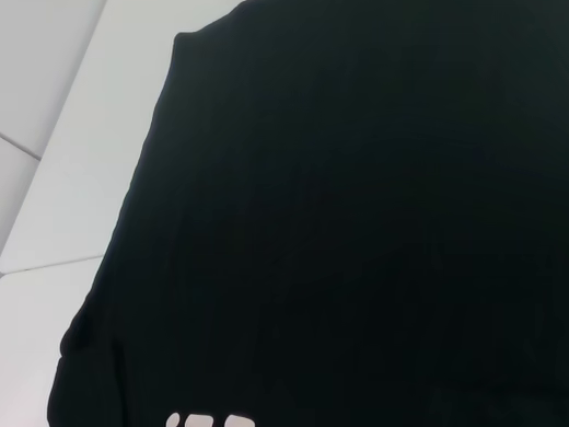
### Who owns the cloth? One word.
Unknown

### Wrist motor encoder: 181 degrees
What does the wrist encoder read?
The wrist encoder reads 181 degrees.

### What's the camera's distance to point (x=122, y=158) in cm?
76.5 centimeters

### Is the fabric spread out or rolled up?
Spread out

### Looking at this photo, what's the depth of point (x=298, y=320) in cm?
46.4 centimeters

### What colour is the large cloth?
The cloth is a very dark, nearly black colour.

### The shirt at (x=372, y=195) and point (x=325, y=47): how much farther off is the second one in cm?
12.5 centimeters

